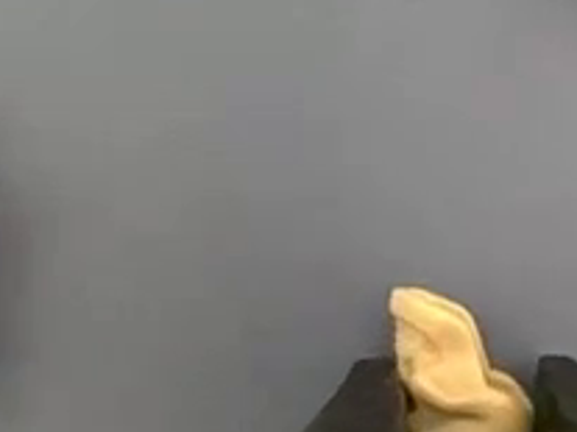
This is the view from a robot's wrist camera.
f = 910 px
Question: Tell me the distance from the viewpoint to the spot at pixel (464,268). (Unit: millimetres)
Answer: 107 millimetres

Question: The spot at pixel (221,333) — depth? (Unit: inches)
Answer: 4.3 inches

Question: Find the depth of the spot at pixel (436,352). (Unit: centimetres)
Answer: 9.9 centimetres

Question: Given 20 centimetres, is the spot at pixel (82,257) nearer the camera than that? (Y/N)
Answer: Y

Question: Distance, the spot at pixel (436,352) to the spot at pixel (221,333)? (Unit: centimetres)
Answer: 2.6 centimetres

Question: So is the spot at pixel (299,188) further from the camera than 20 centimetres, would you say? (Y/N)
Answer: N

